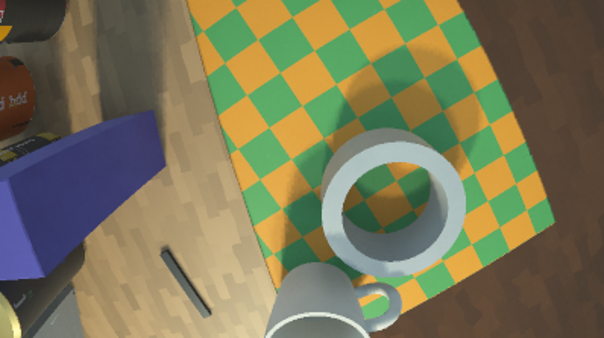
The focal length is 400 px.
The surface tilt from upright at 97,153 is 0 deg.
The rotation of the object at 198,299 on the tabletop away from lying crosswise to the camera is 65 deg.
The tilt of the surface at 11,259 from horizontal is 0 deg.
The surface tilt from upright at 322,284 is 6 deg.
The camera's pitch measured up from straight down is 17 deg.
